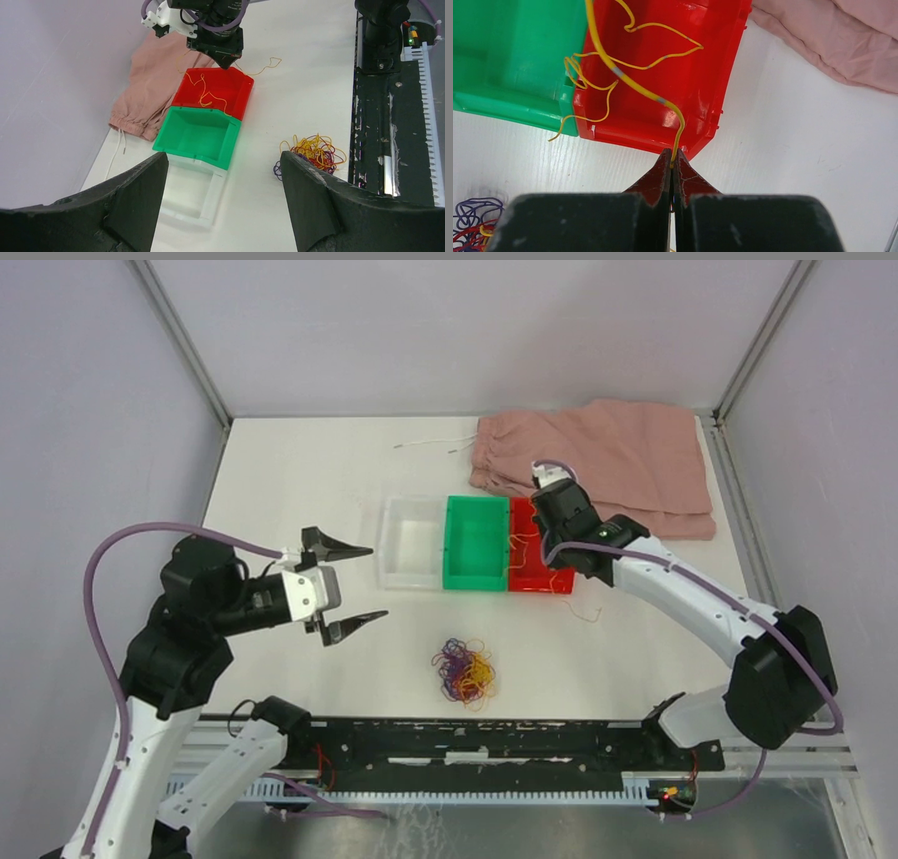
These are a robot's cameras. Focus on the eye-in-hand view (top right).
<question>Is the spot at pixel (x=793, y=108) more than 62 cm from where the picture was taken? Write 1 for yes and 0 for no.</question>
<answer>0</answer>
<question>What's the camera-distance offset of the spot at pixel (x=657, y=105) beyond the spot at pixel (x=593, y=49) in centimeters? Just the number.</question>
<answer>8.7</answer>
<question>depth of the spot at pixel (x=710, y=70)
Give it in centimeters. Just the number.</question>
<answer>21.6</answer>
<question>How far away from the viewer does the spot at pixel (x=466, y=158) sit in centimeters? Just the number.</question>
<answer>25.0</answer>
